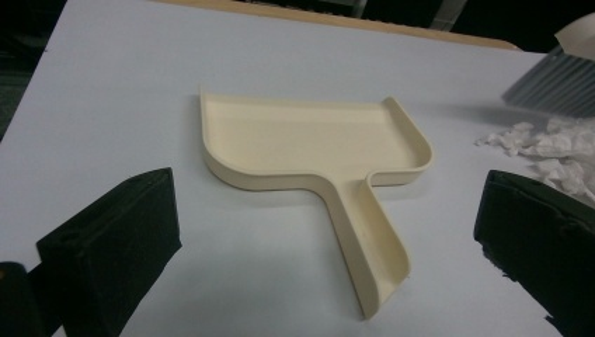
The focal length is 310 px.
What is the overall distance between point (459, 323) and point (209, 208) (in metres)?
0.152

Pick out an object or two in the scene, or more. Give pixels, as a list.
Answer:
- handle (365, 238)

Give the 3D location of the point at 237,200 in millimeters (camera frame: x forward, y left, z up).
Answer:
(186, 36, -19)

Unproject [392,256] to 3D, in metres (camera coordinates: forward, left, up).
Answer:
(0.173, -0.054, -0.050)

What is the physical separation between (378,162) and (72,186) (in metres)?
0.202

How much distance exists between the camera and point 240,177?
18.4 cm

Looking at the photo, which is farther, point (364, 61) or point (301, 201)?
point (364, 61)

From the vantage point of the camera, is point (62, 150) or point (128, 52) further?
point (128, 52)

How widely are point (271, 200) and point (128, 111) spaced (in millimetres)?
123

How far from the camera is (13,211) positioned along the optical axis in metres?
0.151

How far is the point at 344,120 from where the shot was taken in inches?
10.52

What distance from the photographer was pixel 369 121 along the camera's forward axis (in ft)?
0.904

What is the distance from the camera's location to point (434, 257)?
19.0 centimetres

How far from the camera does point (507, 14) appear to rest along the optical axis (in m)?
1.202

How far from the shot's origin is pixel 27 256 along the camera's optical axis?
0.451 feet

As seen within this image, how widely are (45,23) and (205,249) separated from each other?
1577 mm

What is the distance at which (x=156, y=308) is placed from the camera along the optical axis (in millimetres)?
136

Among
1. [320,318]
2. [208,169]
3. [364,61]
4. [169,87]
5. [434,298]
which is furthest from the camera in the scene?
[364,61]
